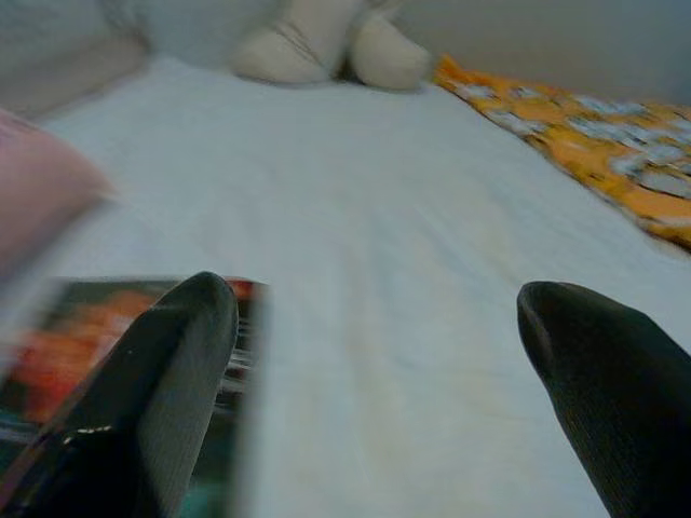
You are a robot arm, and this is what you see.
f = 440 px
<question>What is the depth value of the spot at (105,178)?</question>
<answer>47.9 centimetres.</answer>
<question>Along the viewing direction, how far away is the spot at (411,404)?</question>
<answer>26.5 centimetres.</answer>
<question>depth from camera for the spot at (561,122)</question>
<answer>88.4 centimetres.</answer>
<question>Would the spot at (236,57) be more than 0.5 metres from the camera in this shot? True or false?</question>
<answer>True.</answer>
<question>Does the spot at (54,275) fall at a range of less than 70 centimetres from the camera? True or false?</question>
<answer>True.</answer>
